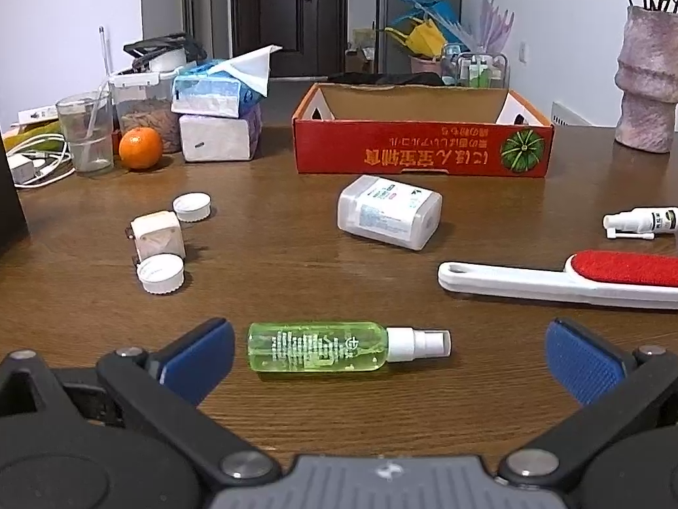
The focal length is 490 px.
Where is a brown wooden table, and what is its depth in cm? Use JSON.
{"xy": [67, 309], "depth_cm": 34.0}
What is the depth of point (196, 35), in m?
3.754
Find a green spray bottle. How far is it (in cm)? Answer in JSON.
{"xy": [329, 346], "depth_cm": 29.3}
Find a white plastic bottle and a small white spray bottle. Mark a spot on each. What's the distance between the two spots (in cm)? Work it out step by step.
White plastic bottle: pixel (389, 212), depth ~ 44.0 cm
Small white spray bottle: pixel (646, 222), depth ~ 47.2 cm
Difference across the image ~ 27.3 cm
Depth difference = 47.2 - 44.0 = 3.2 cm
Total distance = sqrt(difference across the image**2 + depth difference**2) = sqrt(27.3**2 + 3.2**2) = 27.5 cm
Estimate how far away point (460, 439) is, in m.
0.259
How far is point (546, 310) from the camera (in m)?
0.372
